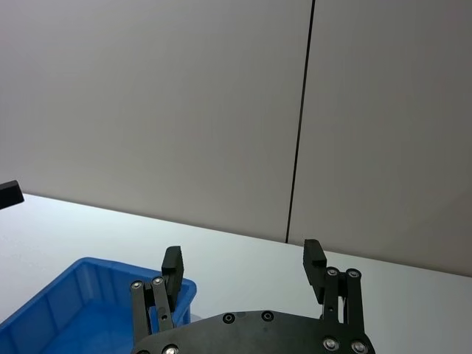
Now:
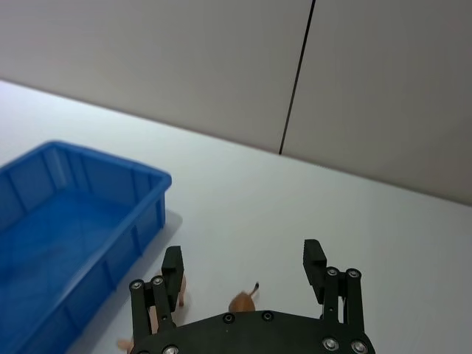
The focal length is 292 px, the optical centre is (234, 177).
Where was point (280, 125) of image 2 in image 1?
[284, 216]
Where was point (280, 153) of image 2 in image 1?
[287, 241]
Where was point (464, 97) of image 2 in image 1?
[442, 183]
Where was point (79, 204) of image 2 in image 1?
[106, 317]
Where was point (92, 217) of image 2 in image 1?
[120, 330]
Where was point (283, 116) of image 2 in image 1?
[286, 208]
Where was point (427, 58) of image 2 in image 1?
[402, 154]
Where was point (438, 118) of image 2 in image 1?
[424, 201]
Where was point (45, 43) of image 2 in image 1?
[68, 159]
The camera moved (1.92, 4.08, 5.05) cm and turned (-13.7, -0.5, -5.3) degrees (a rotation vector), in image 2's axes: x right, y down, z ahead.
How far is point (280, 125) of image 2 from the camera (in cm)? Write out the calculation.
In image 1: (284, 216)
Lens distortion: small
With the camera's turn undone = (284, 216) rotated by (13.7, 0.5, 5.3) degrees = (286, 151)
Disparity in y = 151 - 125 = 26 px
Pixels from centre = 151 - 177 = -26 px
Depth = (focal length × move down - pixels from centre × move ahead) / disparity = (292 × 4.08 - (-26) × 5.05) / 26 = (1191.36 - (-131.3)) / 26 = 1322.66 / 26 = 50.9 cm
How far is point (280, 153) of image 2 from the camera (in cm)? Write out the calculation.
In image 1: (287, 241)
Lens distortion: small
With the camera's turn undone = (287, 241) rotated by (13.7, 0.5, 5.3) degrees = (285, 175)
Disparity in y = 175 - 153 = 22 px
Pixels from centre = 175 - 177 = -2 px
Depth = (focal length × move down - pixels from centre × move ahead) / disparity = (292 × 4.08 - (-2) × 5.05) / 22 = (1191.36 - (-10.1)) / 22 = 1201.46 / 22 = 54.6 cm
